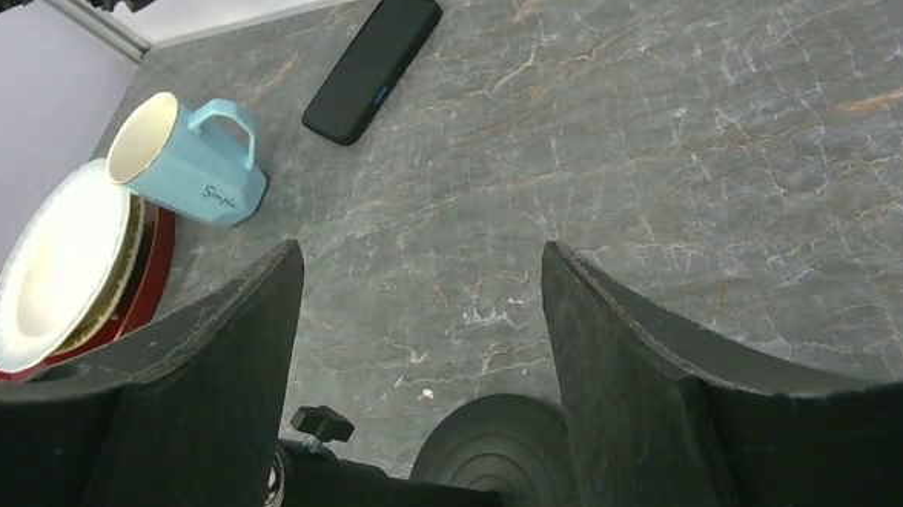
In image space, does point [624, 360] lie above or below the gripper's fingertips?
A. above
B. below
B.
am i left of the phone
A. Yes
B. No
B.
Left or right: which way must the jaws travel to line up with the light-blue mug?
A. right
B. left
B.
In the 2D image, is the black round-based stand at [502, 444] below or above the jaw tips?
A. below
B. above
A.
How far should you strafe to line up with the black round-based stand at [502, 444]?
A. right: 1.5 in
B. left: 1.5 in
A.
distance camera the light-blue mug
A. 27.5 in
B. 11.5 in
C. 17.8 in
C.
